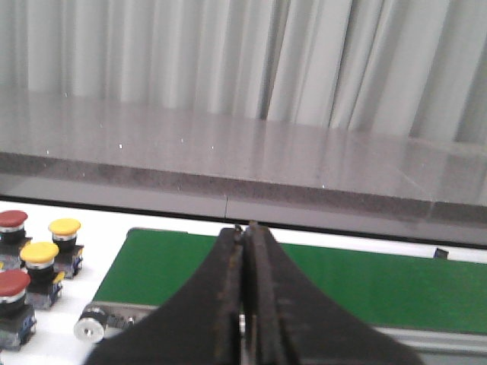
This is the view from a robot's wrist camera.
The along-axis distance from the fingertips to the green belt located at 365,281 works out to 27.9 centimeters.
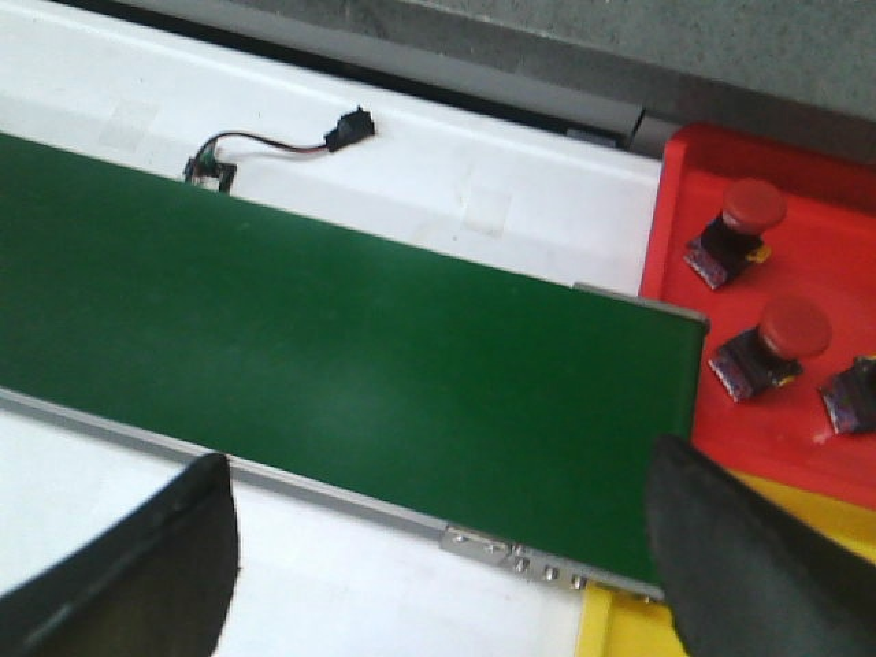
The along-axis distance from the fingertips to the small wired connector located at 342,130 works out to 42.2 centimeters.
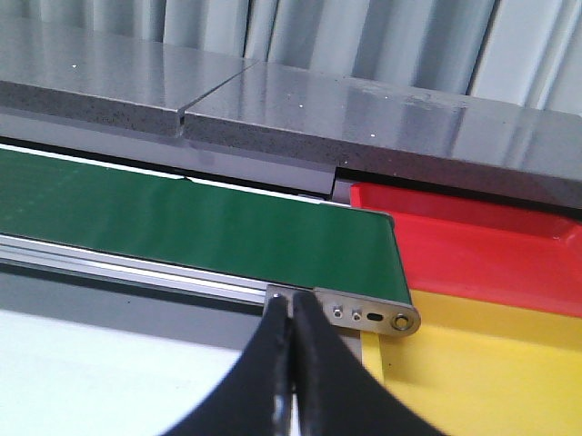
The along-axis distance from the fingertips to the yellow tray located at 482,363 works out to 20.6 centimeters.
